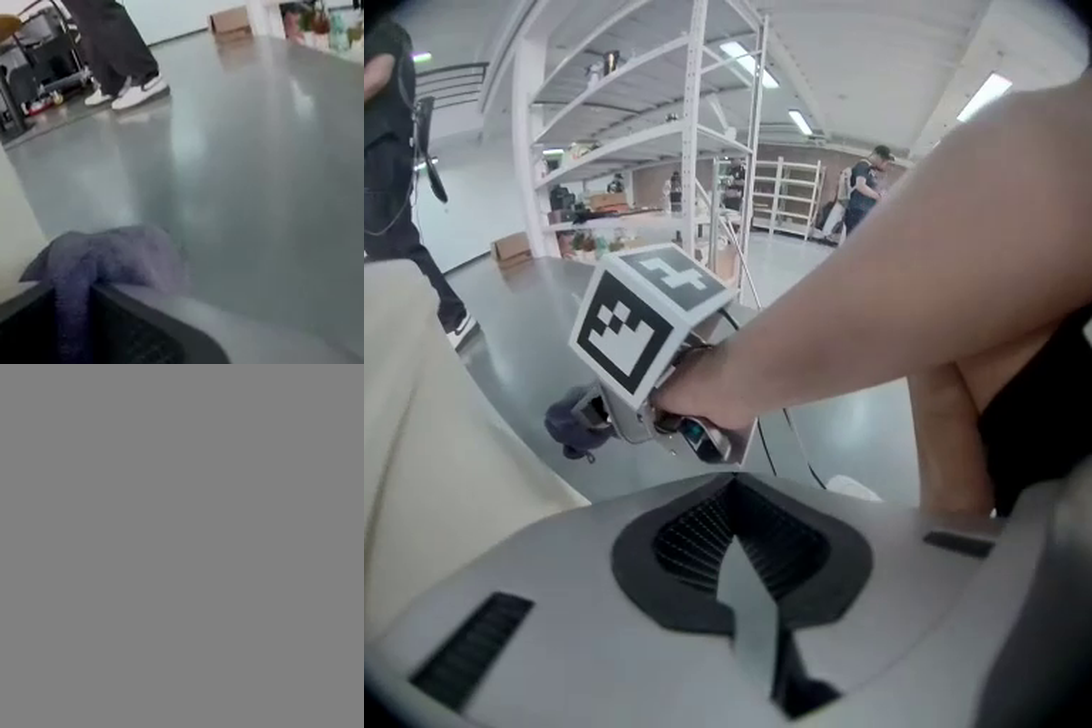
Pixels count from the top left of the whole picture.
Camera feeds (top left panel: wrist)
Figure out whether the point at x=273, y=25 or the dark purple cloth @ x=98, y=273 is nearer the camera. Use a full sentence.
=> Comparing the dark purple cloth @ x=98, y=273 with the point at x=273, y=25, the nearer to the camera is the dark purple cloth @ x=98, y=273.
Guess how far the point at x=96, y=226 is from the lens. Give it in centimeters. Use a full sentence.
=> Relative to the camera, the point at x=96, y=226 sits at a depth of 46.2cm.
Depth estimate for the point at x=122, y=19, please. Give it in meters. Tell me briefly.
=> The point at x=122, y=19 sits 1.057m from the camera.
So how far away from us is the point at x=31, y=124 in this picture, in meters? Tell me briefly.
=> The point at x=31, y=124 appears at a camera distance of 1.489m.
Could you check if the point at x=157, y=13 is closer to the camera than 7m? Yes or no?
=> yes
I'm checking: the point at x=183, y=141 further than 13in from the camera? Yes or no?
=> yes
